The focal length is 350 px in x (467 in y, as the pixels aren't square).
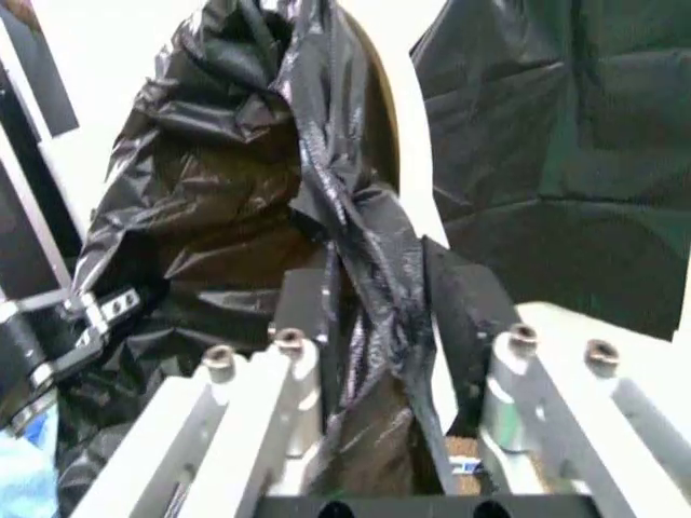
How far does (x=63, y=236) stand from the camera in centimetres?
103.5
